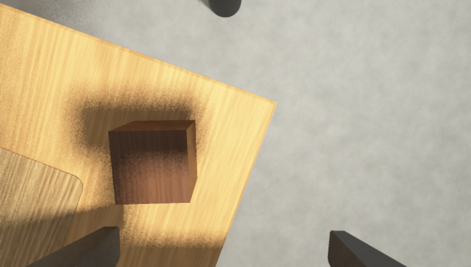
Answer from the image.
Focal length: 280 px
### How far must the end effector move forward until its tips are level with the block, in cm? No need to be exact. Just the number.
2

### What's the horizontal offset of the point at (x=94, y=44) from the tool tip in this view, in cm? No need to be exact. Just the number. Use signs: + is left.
8

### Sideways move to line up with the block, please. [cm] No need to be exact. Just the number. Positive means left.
4

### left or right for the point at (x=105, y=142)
left

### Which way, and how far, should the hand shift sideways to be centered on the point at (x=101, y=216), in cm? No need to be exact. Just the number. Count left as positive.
9

